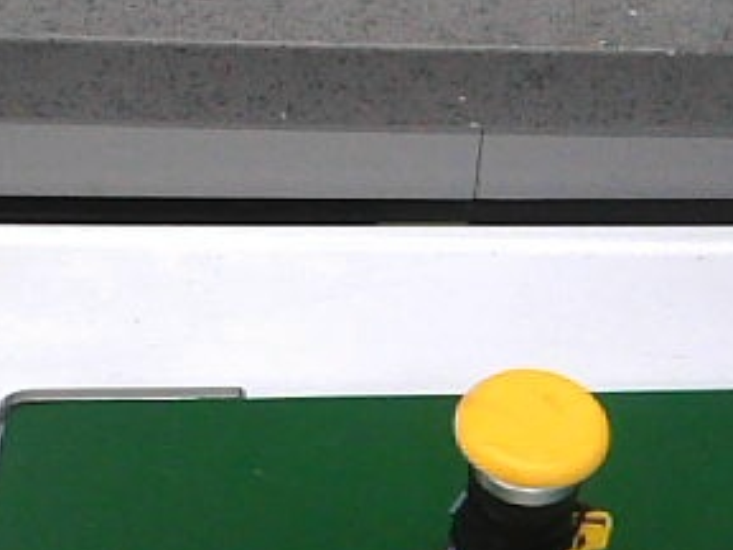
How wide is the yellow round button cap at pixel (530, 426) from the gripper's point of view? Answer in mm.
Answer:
38 mm
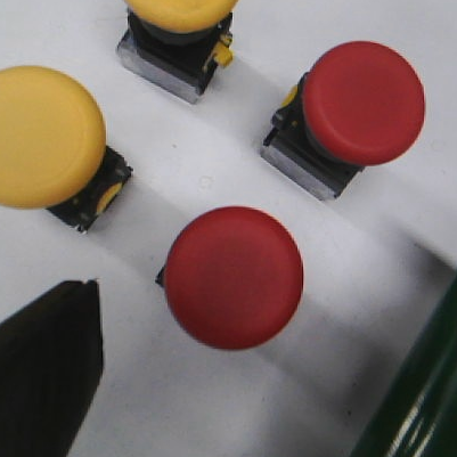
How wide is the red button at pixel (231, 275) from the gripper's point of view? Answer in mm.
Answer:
38 mm
